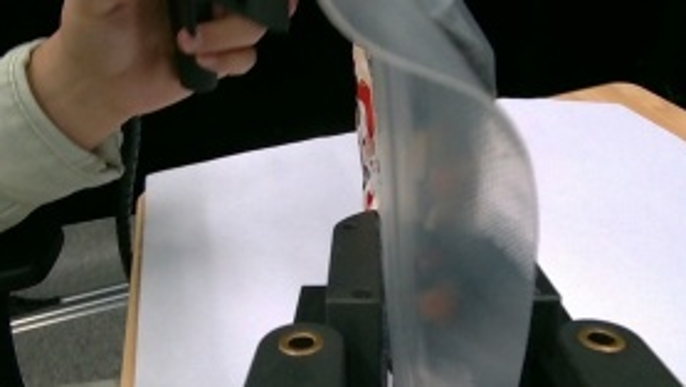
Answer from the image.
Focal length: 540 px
From the viewpoint of this photo, the spot at pixel (x=662, y=117) is 22.1 in away.
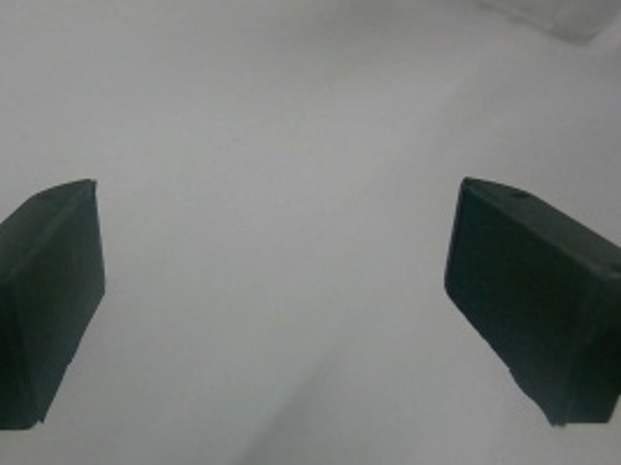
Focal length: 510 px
From the viewpoint of this photo, the spot at pixel (x=73, y=410) is 5.9 in away.
